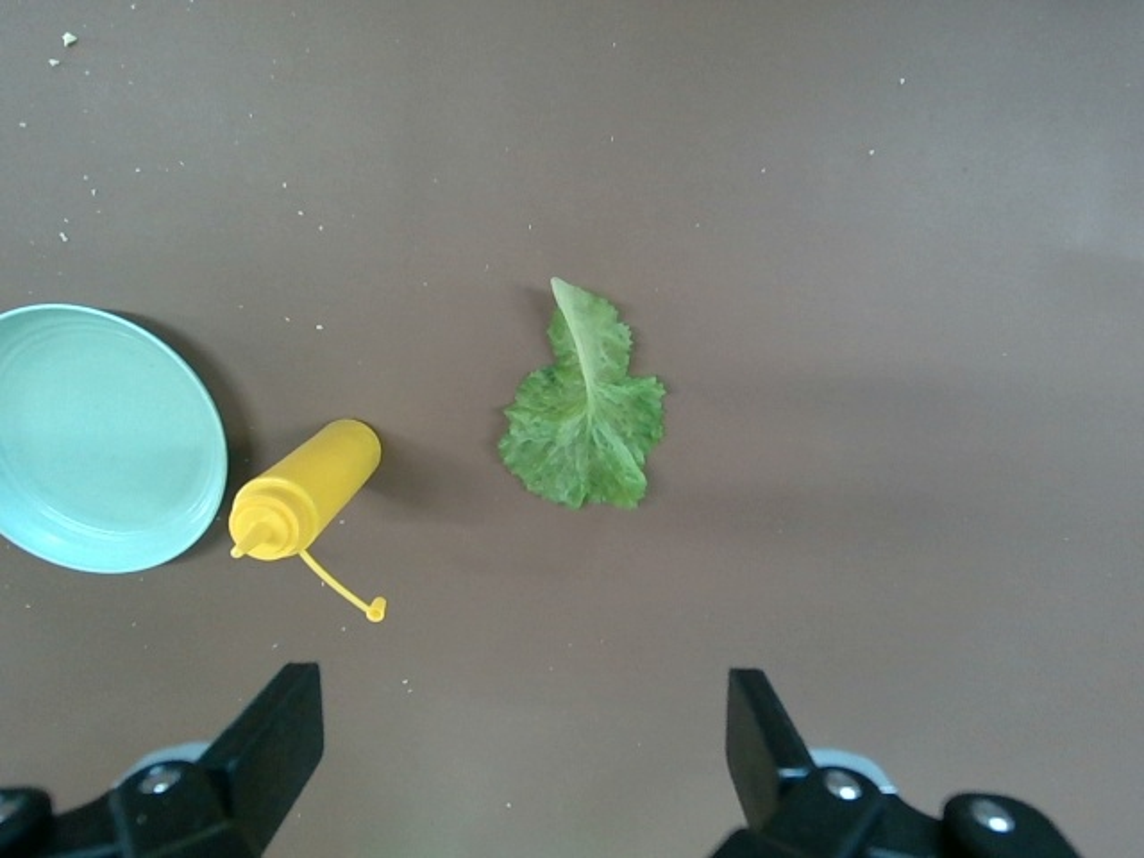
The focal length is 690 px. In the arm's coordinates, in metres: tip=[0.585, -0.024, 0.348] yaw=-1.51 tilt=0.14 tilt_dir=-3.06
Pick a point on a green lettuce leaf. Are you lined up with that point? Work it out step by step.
Green lettuce leaf: at (585, 420)
Spot straight below the gripper: (554, 396)
Error right in the image ≈ 0.022 m
Error up in the image ≈ -0.015 m
Image right, in the arm's axes = (cos(yaw), sin(yaw)) = (cos(-1.51), sin(-1.51)) = (0.061, -0.998)
Image up, in the arm's axes = (-sin(yaw), cos(yaw)) = (0.998, 0.061)
Move = error right × image right + error up × image up = 0.022 × (0.061, -0.998) + (-0.015) × (0.998, 0.061) = (-0.014, -0.023) m
Goal = tip + move = (0.585, -0.024) + (-0.014, -0.023) = (0.571, -0.047) m
Length of the move = √((-0.014)² + (-0.023)²) = 0.027 m
Lined up (within 0.02 m)? 0.027 ≥ 0.02, so no
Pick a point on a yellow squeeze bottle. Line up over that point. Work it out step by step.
Yellow squeeze bottle: at (288, 504)
Spot straight below the gripper: (554, 396)
Error right in the image ≈ -0.140 m
Error up in the image ≈ -0.030 m
Image right, in the arm's axes = (cos(yaw), sin(yaw)) = (cos(-1.51), sin(-1.51)) = (0.061, -0.998)
Image up, in the arm's axes = (-sin(yaw), cos(yaw)) = (0.998, 0.061)
Move = error right × image right + error up × image up = -0.140 × (0.061, -0.998) + (-0.030) × (0.998, 0.061) = (-0.038, 0.138) m
Goal = tip + move = (0.585, -0.024) + (-0.038, 0.138) = (0.547, 0.114) m
Length of the move = √((-0.038)² + 0.138²) = 0.143 m
Lined up before the move (within 0.02 m)? 0.143 ≥ 0.02, so no
